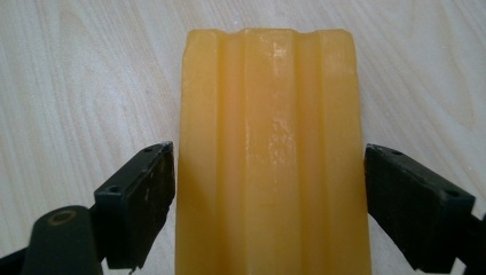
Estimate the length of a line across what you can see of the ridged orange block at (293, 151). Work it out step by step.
Physical size ≈ 6.2 cm
Edges: (179, 151), (362, 151)
Size in pixels = 362 − 179 = 183 px
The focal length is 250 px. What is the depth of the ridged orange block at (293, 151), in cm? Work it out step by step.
Distance from the camera = focal length × physical size ÷ size in pixels = 250 × 6.2 ÷ 183 = 8.5 cm
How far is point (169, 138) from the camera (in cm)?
12.9
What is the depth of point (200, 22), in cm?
13.8
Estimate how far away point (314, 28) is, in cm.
13.6
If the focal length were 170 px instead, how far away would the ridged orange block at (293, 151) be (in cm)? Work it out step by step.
Distance from the camera = focal length × physical size ÷ size in pixels = 170 × 6.2 ÷ 183 = 5.8 cm
